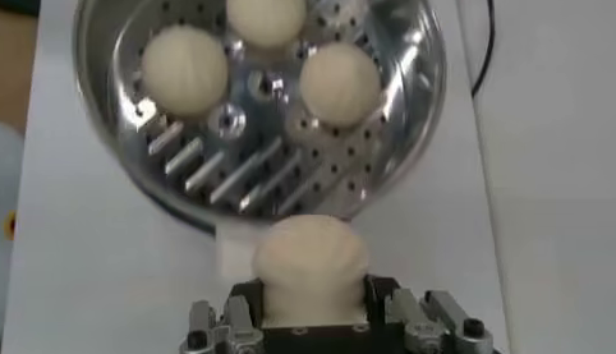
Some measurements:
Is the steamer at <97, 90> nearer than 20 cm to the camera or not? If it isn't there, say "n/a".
no
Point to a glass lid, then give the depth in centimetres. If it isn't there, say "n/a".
n/a
